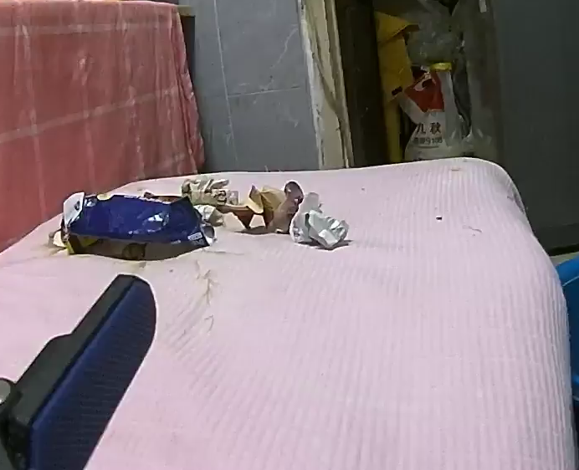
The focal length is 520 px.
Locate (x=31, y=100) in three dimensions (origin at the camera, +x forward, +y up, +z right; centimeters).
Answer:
(51.2, 13.4, -29.4)

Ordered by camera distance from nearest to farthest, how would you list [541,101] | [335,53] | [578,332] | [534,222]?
[578,332], [335,53], [541,101], [534,222]

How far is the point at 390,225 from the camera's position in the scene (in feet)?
1.21

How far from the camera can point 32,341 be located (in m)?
0.29

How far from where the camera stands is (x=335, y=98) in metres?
0.90

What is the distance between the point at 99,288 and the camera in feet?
1.09

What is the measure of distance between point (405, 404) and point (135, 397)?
121 mm

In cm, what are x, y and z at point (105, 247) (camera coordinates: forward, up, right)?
(40.2, -1.4, -15.0)

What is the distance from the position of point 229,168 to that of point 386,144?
0.92 meters

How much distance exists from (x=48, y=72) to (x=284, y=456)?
20.32 inches

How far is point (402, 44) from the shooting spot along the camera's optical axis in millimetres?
1687

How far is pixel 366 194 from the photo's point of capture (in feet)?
1.49

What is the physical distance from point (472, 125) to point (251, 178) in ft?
4.26

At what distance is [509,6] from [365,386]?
1125 millimetres

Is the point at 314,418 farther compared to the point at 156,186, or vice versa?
the point at 156,186

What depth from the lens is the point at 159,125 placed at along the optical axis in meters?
0.78

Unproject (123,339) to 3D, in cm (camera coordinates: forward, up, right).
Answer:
(10.6, -2.3, -3.6)

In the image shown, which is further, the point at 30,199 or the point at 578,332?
the point at 30,199

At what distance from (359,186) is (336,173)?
70 millimetres

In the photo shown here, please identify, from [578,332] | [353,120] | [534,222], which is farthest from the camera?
[534,222]

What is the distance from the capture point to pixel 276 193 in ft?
1.32

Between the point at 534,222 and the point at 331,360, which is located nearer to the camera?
the point at 331,360

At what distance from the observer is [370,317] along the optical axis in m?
0.26
